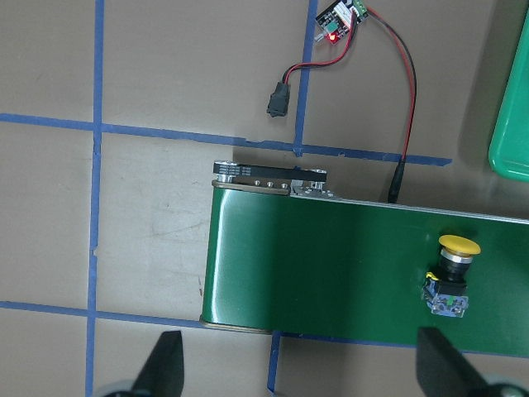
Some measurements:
**Question:** Left or right of the gripper: the yellow cap? Tell me briefly.
**Answer:** Right!

**Question:** I'd like the distance from the camera to the yellow cap. Round it. Tell me briefly.
**Answer:** About 39 cm from the camera.

